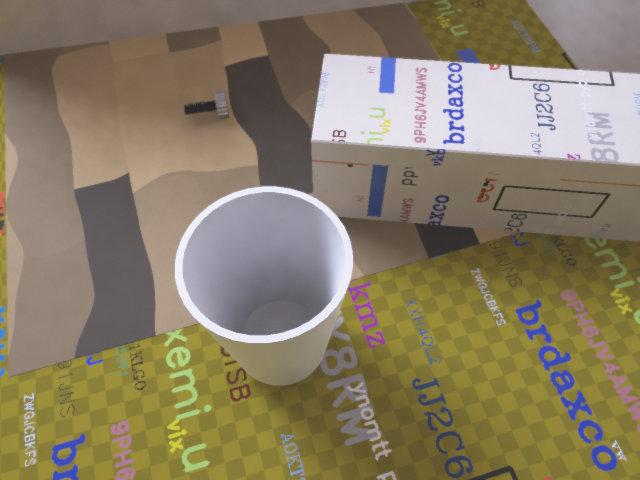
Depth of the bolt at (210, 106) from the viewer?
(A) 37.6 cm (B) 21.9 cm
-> (A) 37.6 cm
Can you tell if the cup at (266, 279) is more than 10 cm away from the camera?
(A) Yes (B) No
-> (A) Yes
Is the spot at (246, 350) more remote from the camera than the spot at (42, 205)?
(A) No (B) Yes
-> (A) No
